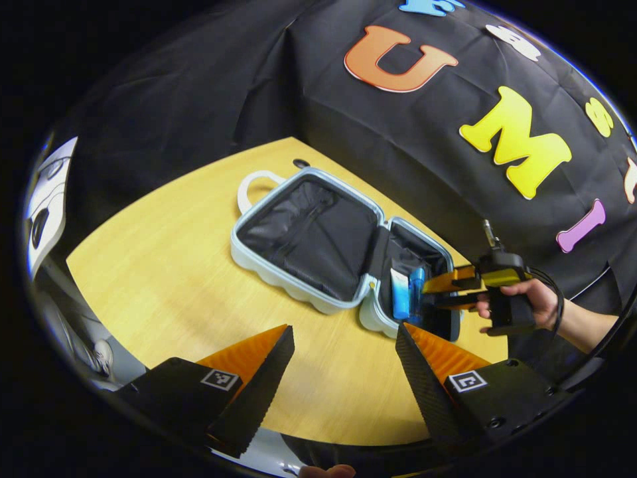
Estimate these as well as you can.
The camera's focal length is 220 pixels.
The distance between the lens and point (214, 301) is 25.4 cm.
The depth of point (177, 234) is 28.1 cm.
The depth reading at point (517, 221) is 46.6 cm.
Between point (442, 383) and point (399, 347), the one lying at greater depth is point (399, 347).
